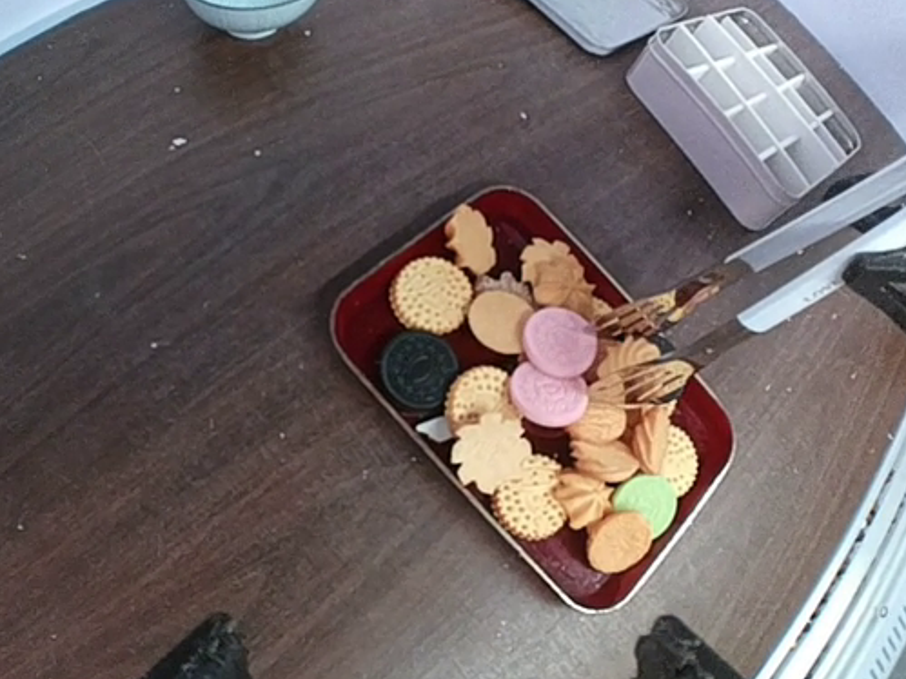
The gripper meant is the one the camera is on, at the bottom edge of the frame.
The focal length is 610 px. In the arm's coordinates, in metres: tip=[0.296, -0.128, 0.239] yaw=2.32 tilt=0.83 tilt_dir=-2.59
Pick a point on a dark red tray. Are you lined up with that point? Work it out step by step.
Dark red tray: pixel (367, 325)
Where the gripper would land if lowered straight down: (351, 595)
Offset right in the image ~ 0.003 m
Offset up in the image ~ 0.152 m
Image right, in the arm's axes = (cos(yaw), sin(yaw)) = (cos(2.32), sin(2.32)) = (-0.681, 0.732)
Image up, in the arm's axes = (-sin(yaw), cos(yaw)) = (-0.732, -0.681)
Move = offset right * image right + offset up * image up = 0.003 * (-0.681, 0.732) + 0.152 * (-0.732, -0.681) = (-0.113, -0.101) m
Target = tip + move = (0.296, -0.128) + (-0.113, -0.101) = (0.183, -0.229) m
Distance to move = sqrt((-0.113)**2 + (-0.101)**2) = 0.152 m
Lined up (within 0.02 m)? 0.152 >= 0.02, so no
